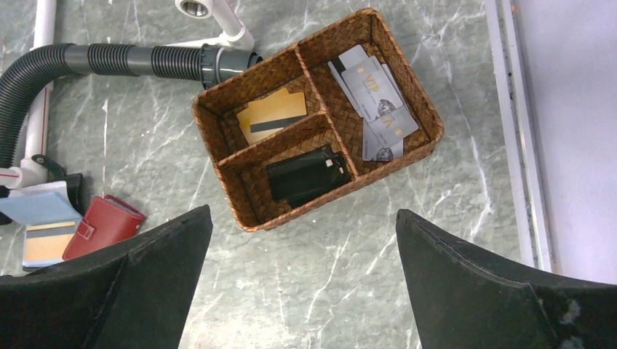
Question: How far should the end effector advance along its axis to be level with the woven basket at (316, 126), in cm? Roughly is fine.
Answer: 23 cm.

